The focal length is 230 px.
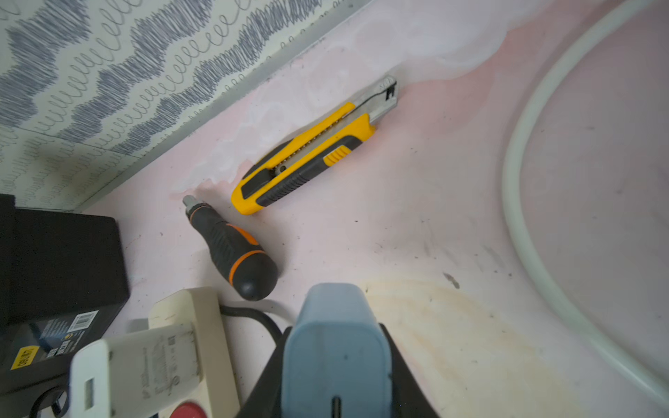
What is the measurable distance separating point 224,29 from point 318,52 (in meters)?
0.10

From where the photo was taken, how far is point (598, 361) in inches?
3.79

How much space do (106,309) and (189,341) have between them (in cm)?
22.8

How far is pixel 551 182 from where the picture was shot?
111 millimetres

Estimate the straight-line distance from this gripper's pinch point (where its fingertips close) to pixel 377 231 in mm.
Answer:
73

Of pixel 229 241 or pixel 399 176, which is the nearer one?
pixel 399 176

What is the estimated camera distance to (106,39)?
0.21m

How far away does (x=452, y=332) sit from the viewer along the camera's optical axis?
4.91 inches

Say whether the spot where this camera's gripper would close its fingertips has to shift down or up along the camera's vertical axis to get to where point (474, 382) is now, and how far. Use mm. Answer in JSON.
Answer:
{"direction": "down", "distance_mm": 33}

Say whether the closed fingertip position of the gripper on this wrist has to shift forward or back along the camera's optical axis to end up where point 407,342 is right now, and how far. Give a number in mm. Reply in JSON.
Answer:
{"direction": "forward", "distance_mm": 40}

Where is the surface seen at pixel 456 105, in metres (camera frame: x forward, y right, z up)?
(0.137, 0.073, 0.054)

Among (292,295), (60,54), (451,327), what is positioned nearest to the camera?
(451,327)

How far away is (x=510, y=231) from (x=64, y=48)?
0.38m

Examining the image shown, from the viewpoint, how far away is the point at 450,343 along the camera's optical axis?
0.409 feet

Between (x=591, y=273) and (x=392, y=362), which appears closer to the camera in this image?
(x=392, y=362)

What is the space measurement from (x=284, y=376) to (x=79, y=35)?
313mm

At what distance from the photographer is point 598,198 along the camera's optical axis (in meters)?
0.10

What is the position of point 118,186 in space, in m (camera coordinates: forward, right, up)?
(0.395, -0.359, 0.028)

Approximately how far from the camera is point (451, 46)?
142 millimetres

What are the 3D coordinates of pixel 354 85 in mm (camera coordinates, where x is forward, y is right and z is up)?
(175, 18, 83)

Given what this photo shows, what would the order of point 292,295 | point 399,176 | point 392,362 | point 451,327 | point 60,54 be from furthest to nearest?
point 60,54 > point 292,295 > point 399,176 > point 451,327 > point 392,362

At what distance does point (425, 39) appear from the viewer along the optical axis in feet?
0.49

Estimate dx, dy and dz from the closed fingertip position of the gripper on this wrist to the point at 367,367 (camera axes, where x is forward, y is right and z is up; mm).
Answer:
(-34, 9, 11)

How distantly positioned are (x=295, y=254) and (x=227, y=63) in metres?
0.21

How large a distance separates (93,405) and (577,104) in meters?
0.28

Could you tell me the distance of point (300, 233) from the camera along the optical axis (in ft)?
0.61
